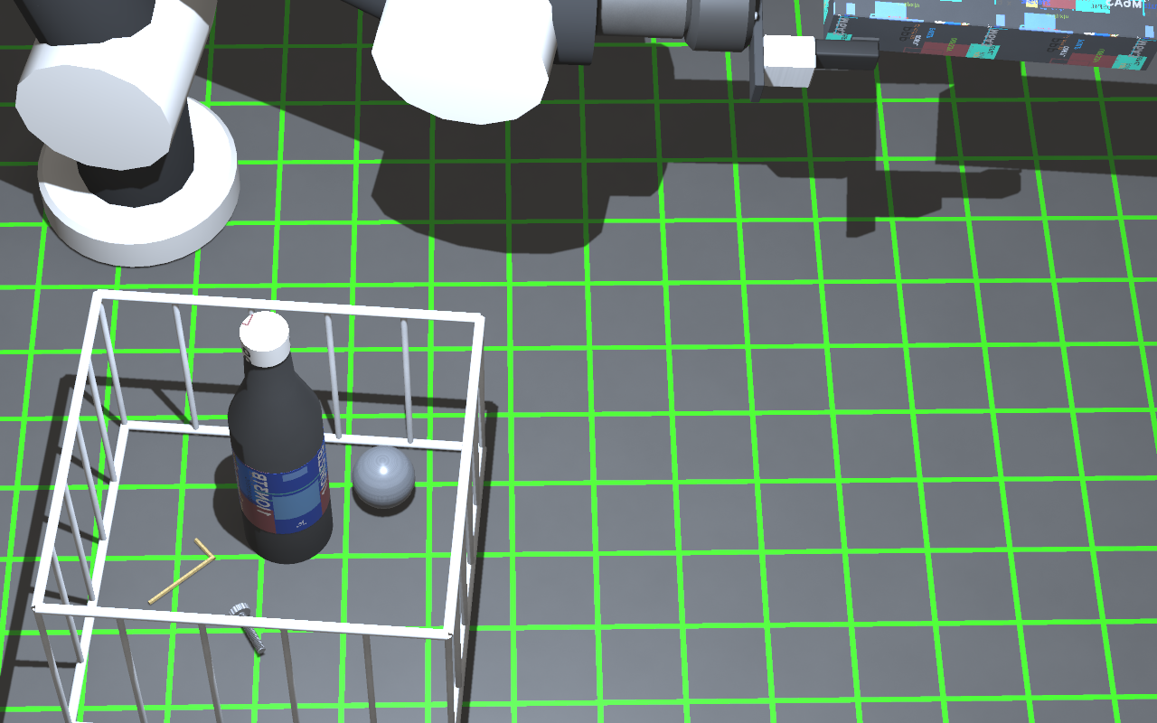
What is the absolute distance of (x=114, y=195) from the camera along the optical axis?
6.591 feet

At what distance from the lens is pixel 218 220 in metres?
2.034

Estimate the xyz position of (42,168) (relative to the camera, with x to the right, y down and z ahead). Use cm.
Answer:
(-38.7, -13.9, 203.6)

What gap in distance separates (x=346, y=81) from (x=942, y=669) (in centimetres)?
64.7

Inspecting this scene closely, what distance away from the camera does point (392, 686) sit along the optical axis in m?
1.845

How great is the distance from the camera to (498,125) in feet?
6.927

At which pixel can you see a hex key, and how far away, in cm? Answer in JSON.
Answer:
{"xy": [188, 574], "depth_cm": 188.6}

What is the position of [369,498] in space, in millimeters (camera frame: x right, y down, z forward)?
(-141, 92, 1896)

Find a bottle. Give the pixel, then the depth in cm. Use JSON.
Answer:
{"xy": [278, 448], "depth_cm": 177.8}

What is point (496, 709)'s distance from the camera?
1.837 m

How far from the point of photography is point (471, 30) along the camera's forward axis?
66.27 inches

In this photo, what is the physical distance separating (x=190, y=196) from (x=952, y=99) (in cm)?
57.8

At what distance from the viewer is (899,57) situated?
2.156 metres

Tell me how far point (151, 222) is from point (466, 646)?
399 millimetres

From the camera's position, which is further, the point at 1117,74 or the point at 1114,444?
the point at 1117,74

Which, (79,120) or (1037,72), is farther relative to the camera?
(1037,72)

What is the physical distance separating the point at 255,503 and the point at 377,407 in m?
0.159

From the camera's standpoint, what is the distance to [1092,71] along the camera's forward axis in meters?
2.152

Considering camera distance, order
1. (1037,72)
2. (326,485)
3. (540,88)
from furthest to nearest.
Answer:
(1037,72) > (326,485) > (540,88)
